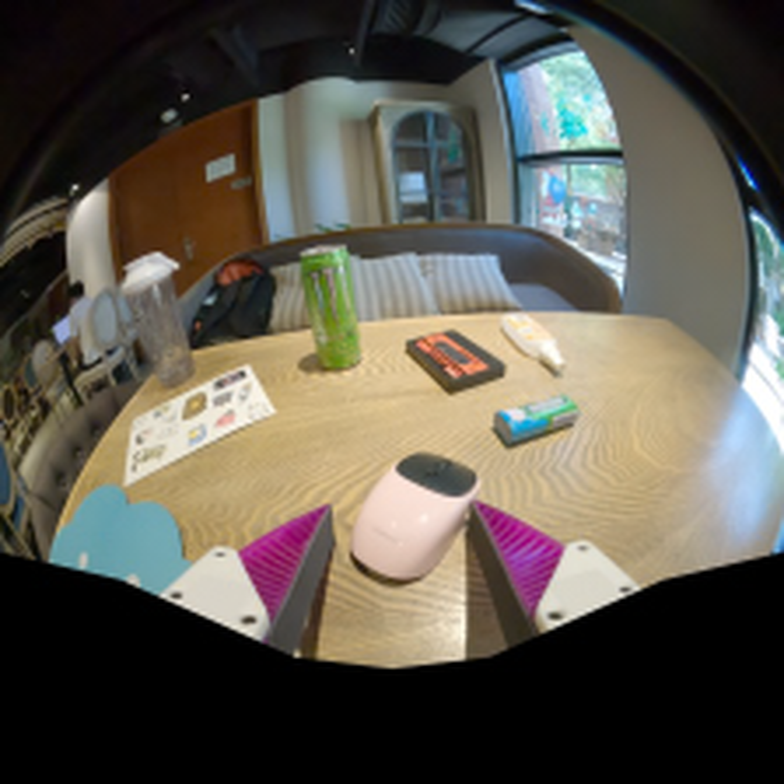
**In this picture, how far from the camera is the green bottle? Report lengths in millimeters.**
329 millimetres.

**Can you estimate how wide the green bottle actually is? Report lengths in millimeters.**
51 millimetres.

